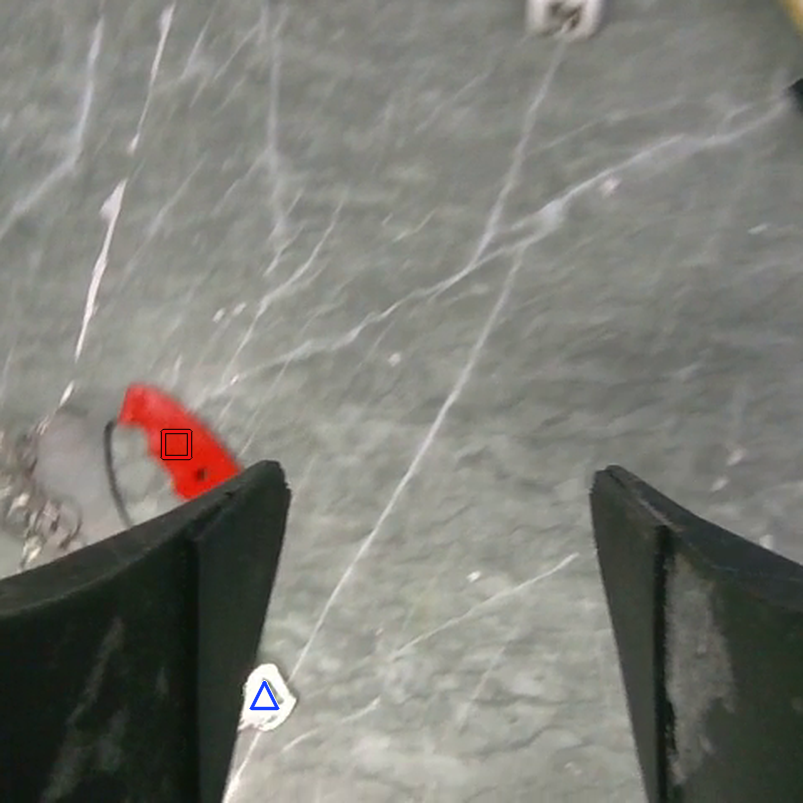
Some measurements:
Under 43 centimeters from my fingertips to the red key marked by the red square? yes
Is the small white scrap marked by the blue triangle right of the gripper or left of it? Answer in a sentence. I'm going with left.
